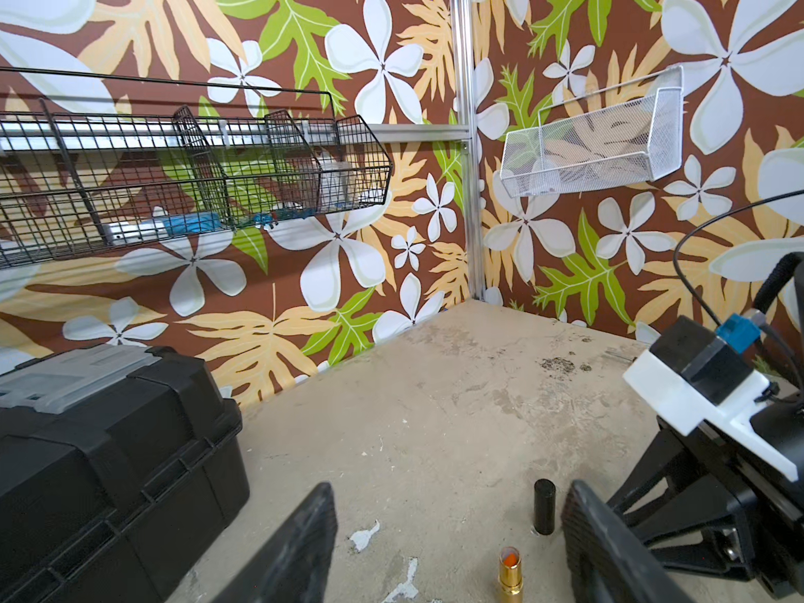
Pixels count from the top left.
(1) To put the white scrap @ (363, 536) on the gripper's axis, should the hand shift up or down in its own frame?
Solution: It's down in the gripper's frame.
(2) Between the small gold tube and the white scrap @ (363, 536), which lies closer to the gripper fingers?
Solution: The small gold tube sits closer.
